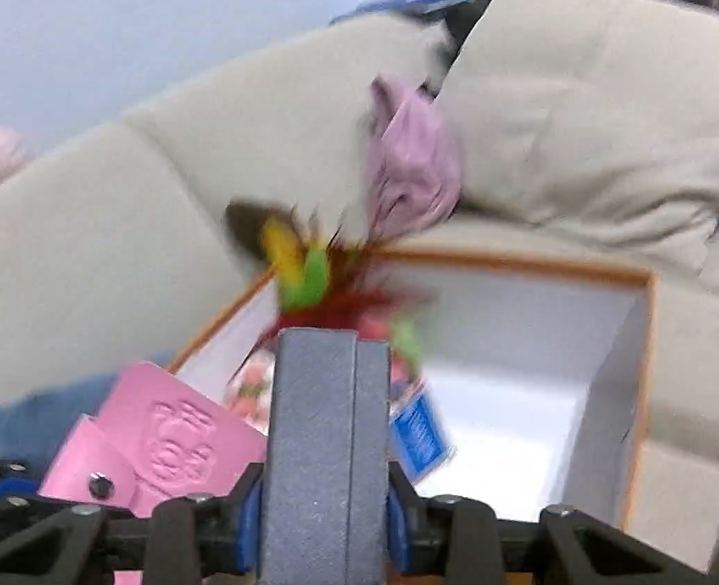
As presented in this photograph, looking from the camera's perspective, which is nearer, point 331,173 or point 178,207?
point 178,207

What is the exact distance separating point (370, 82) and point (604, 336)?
1.810 ft

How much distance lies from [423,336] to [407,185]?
26.7 centimetres

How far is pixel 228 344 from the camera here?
1.291 ft

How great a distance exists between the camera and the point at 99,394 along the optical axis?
37.7cm

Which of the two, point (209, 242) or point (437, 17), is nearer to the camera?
point (209, 242)

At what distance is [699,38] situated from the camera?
0.51 m

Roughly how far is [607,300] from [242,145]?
0.45m

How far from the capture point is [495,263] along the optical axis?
379mm

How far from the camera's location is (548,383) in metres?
0.41

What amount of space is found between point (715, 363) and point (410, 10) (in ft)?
2.59

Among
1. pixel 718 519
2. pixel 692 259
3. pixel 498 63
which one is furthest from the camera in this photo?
pixel 498 63

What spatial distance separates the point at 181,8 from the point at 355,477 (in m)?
0.86

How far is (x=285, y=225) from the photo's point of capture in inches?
22.48

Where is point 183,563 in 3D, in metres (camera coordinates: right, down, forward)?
(-0.026, 0.039, 0.067)

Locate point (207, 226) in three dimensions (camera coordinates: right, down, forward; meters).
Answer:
(-0.167, -0.075, 0.568)

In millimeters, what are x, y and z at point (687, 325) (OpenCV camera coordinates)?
(311, 21, 427)

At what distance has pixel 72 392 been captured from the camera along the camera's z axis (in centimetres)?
37.5

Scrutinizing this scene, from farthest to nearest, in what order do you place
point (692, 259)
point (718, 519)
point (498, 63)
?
point (498, 63), point (692, 259), point (718, 519)

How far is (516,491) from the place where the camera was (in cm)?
33.3

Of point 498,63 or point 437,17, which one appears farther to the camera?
point 437,17

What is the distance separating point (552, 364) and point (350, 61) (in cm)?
56.2

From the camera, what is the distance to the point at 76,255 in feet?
1.54
